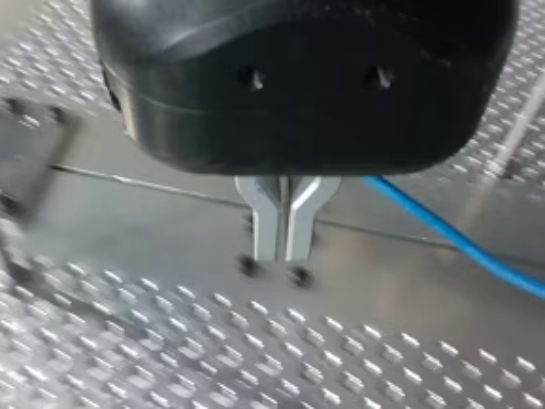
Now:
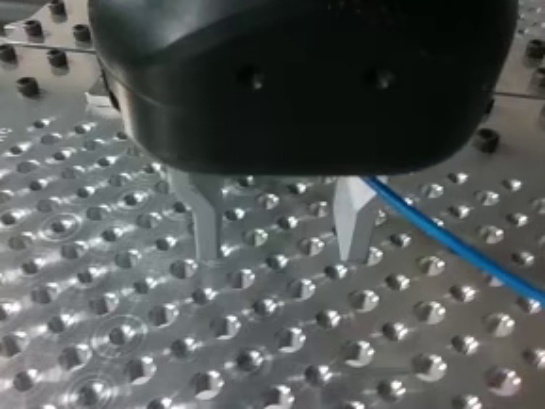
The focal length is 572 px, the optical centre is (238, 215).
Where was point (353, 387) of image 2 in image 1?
out of view
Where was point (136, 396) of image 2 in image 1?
out of view
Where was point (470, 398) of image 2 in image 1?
out of view
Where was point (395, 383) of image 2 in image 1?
out of view
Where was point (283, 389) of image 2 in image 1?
out of view
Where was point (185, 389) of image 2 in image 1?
out of view
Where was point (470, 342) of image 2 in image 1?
out of view
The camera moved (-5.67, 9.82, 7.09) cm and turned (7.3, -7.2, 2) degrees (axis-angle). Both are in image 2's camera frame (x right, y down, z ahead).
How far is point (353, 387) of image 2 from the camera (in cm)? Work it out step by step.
Same point in image 1: out of view, so can't triangulate
Depth ~ 16.3 cm
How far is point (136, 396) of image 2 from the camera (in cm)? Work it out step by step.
Same point in image 1: out of view, so can't triangulate
Depth ~ 15.4 cm
